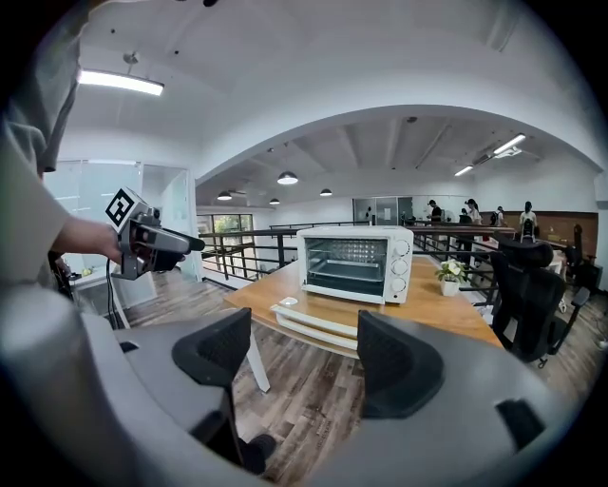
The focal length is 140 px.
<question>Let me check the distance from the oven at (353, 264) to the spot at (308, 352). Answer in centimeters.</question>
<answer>92.8 centimeters.</answer>
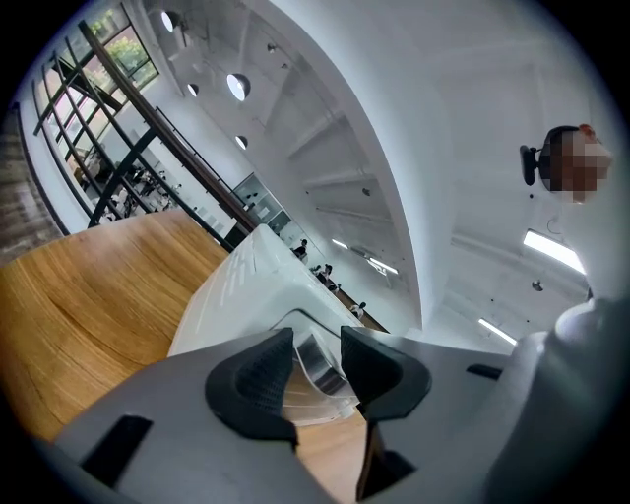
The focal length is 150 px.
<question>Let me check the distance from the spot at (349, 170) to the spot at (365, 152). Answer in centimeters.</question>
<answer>252.4 centimeters.</answer>
